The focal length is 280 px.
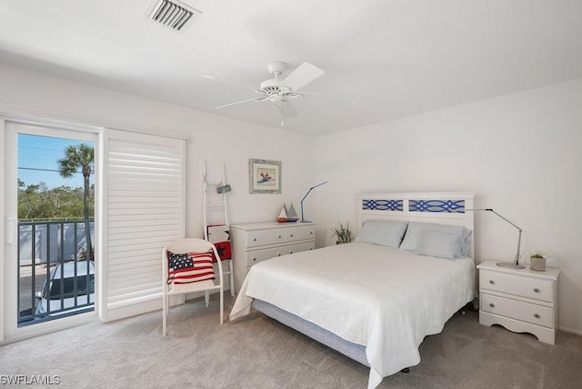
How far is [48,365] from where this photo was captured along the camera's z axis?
2.19 metres

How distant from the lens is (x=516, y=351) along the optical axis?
236cm

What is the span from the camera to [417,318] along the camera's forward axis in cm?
202

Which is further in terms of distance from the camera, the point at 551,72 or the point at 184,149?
the point at 184,149

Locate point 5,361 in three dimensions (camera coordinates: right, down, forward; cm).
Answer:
(-226, 132, 222)

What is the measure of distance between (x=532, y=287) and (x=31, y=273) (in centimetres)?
477

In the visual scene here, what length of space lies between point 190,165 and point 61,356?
222 cm

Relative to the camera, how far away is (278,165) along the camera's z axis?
463 centimetres

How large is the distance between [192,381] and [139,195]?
2.02 metres

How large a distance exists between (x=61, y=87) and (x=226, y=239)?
2.36 m

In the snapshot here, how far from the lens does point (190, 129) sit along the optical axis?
3.62 m

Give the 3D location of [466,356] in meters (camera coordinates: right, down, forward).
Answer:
(1.43, 1.32, 2.30)

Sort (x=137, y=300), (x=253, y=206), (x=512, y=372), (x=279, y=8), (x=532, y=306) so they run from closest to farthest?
(x=279, y=8) < (x=512, y=372) < (x=532, y=306) < (x=137, y=300) < (x=253, y=206)

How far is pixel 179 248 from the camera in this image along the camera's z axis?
3311mm

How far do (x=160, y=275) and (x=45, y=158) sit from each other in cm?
168

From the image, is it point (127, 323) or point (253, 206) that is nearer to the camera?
point (127, 323)

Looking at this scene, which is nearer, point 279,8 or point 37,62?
point 279,8

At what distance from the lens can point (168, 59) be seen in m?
2.34

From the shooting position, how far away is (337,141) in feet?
15.9

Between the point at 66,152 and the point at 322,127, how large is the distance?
333cm

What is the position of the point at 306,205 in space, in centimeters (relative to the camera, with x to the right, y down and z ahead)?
(28, 19, 510)

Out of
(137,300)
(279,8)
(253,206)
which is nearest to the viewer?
(279,8)

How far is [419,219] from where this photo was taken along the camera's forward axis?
370 centimetres
